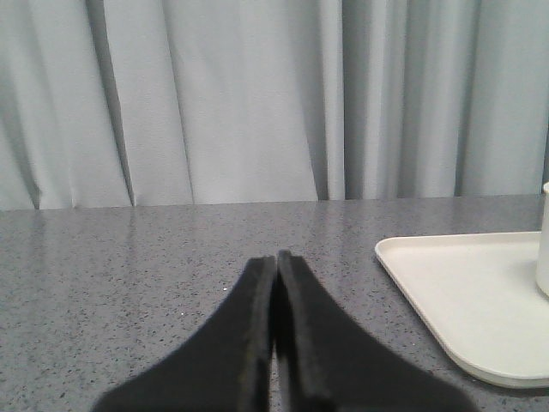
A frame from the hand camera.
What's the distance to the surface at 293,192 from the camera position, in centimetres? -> 64.7 cm
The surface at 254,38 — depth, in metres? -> 0.586 m
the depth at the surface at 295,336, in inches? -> 3.2 in
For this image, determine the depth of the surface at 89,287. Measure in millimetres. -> 386 mm
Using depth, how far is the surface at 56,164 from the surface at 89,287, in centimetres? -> 30.3 cm
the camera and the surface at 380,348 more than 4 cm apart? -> yes
